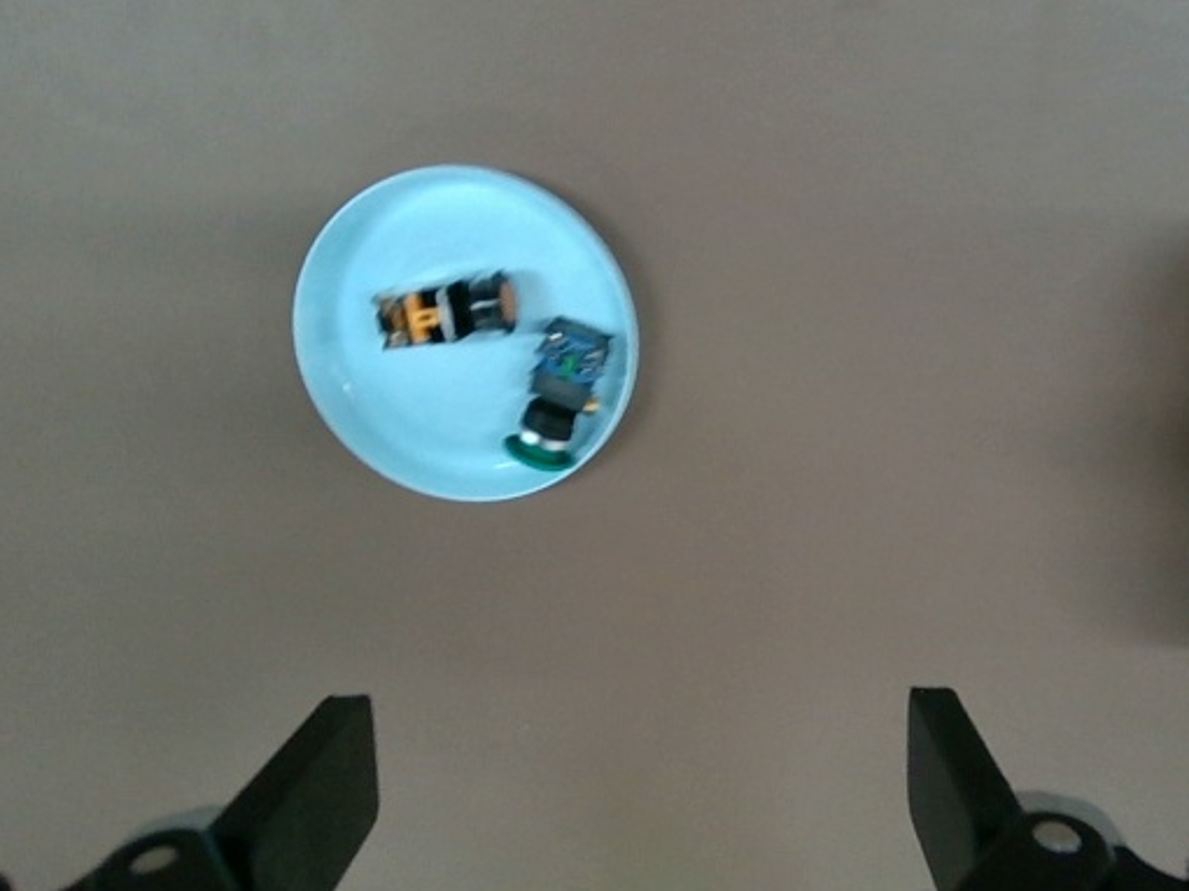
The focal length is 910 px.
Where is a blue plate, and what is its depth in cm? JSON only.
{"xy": [425, 414], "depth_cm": 51.2}
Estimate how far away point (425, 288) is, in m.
0.492
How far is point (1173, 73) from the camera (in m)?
0.444
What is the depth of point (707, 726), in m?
0.562
